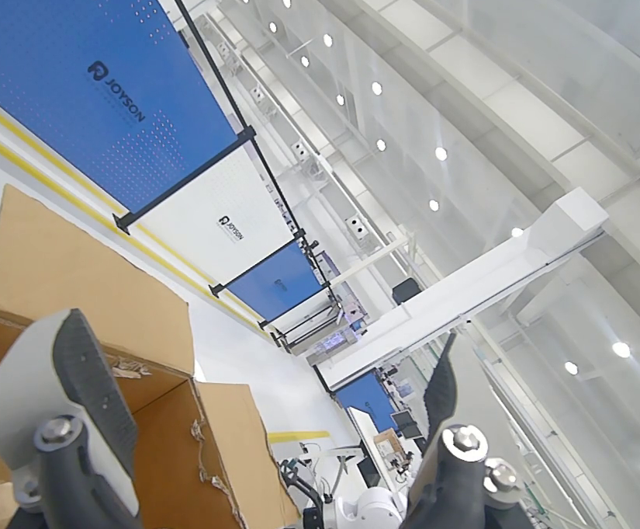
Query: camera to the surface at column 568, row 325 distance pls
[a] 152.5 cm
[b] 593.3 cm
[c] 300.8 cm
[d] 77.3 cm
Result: [b]
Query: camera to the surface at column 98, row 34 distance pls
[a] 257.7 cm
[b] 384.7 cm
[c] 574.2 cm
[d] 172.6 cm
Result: [d]
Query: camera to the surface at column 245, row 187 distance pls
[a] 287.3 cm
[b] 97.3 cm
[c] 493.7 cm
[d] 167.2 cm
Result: [a]
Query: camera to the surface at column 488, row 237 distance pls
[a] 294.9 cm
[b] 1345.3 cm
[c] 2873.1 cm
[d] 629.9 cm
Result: [d]
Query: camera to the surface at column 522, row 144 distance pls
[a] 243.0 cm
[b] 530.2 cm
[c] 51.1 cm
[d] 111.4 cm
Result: [b]
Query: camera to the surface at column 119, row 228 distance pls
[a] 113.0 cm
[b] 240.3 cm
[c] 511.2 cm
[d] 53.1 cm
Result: [b]
